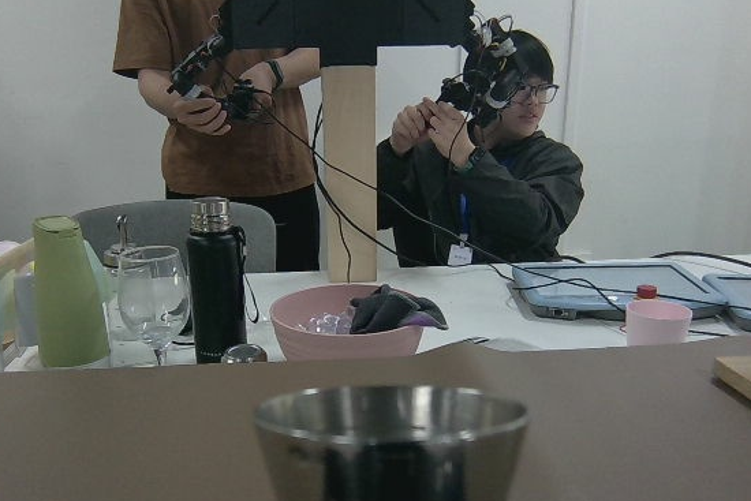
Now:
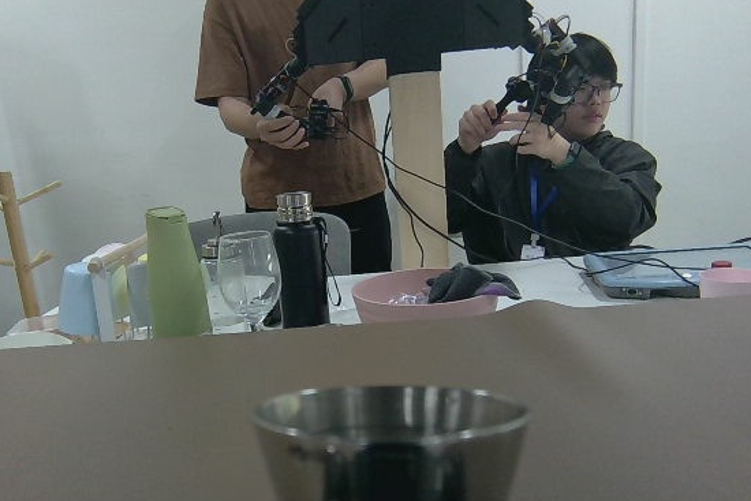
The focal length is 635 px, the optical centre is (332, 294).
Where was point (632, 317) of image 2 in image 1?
[561, 368]
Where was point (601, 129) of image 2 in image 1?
[535, 129]
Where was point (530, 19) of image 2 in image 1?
[471, 18]
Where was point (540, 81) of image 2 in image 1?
[475, 82]
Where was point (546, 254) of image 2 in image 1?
[474, 257]
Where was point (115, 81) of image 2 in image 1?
[28, 36]
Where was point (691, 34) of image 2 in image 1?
[626, 34]
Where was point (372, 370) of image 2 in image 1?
hidden
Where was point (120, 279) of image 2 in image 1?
[7, 288]
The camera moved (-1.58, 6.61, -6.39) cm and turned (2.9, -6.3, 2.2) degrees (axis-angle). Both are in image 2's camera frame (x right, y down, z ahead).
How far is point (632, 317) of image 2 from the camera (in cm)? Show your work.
Match in image 1: (561, 368)
Lens distortion: small
With the camera's turn undone = (561, 368) rotated by (-2.9, 6.3, -2.2) degrees = (649, 394)
Parallax in y = 394 - 317 = 77 px
Pixels from centre = 394 - 294 = 100 px
Depth = (focal length · move down - pixels from centre · move ahead) / parallax = (635 · 6.61 - 100 · (-6.39)) / 77 = (4197.35 - (-639)) / 77 = 4836.35 / 77 = 62.8 cm
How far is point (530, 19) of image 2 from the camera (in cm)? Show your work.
Match in image 1: (471, 18)
Lens distortion: small
With the camera's turn undone = (471, 18) rotated by (-2.9, 6.3, -2.2) degrees = (532, 41)
Parallax in y = 41 - 19 = 22 px
Pixels from centre = 41 - 294 = -253 px
Depth = (focal length · move down - pixels from centre · move ahead) / parallax = (635 · 6.61 - (-253) · (-6.39)) / 22 = (4197.35 - 1616.67) / 22 = 2580.68 / 22 = 117.3 cm
